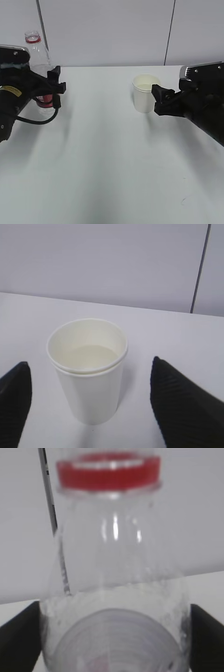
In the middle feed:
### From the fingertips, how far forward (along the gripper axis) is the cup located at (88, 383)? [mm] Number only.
54

